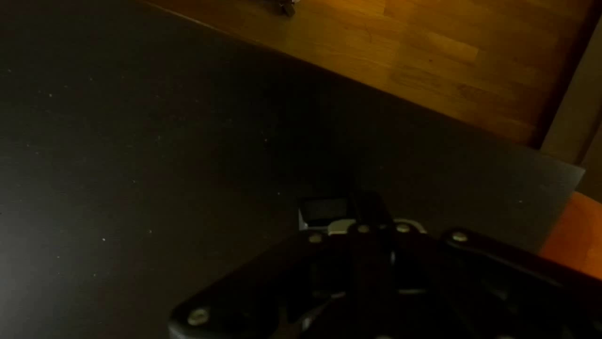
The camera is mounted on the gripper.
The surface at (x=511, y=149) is 0.0 cm above the table.
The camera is 17.9 cm above the table.
